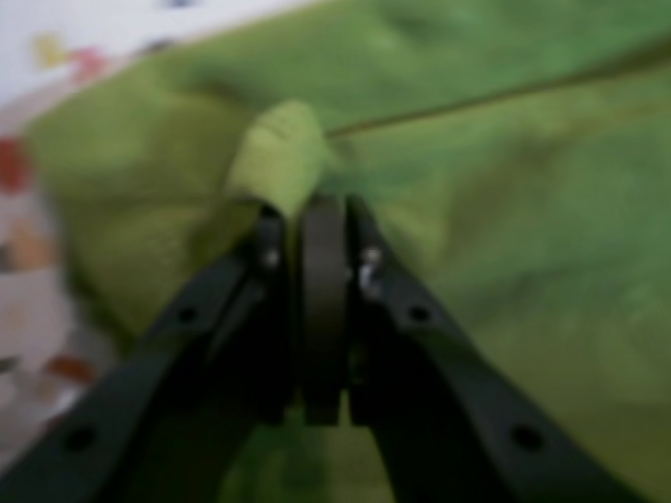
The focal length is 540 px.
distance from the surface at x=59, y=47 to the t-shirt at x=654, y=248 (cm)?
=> 14.7 centimeters.
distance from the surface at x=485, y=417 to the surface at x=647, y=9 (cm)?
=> 9.9 centimeters.
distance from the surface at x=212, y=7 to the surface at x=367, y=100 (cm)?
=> 4.0 centimeters.
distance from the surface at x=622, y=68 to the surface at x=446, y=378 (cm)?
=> 9.1 centimeters.
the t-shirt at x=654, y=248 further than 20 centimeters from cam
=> No.
